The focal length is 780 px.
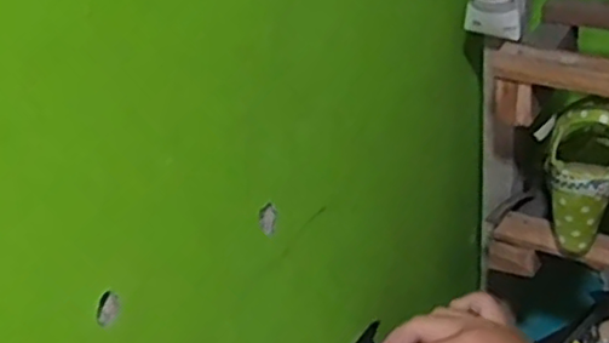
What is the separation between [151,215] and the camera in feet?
1.560

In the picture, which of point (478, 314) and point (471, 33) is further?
point (471, 33)

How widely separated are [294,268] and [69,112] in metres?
0.259

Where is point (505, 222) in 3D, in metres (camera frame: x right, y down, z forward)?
(0.217, 0.055, 0.825)

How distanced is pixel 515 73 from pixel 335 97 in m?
0.191

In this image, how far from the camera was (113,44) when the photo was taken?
0.422 m

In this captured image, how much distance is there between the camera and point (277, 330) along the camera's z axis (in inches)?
24.33

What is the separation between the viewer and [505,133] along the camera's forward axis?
0.828m

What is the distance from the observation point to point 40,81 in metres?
0.386

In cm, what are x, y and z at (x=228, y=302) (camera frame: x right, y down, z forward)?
(-5.2, 9.1, 56.1)

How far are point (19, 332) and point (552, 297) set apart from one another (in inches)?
34.27

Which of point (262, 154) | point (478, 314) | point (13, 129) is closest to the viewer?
point (13, 129)

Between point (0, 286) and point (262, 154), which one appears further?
point (262, 154)

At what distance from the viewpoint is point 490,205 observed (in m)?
0.916

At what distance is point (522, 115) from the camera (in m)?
0.757

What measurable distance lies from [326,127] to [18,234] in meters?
0.299

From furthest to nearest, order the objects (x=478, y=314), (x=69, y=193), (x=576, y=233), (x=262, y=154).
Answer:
(x=576, y=233)
(x=262, y=154)
(x=478, y=314)
(x=69, y=193)

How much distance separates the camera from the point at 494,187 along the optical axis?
2.954ft

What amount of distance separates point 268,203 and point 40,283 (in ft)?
0.643

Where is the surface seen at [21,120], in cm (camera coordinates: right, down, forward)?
(-13.2, -2.4, 38.0)

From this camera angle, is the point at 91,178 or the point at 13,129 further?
the point at 91,178

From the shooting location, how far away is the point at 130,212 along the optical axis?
45.9cm

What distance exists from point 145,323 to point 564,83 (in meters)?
0.433
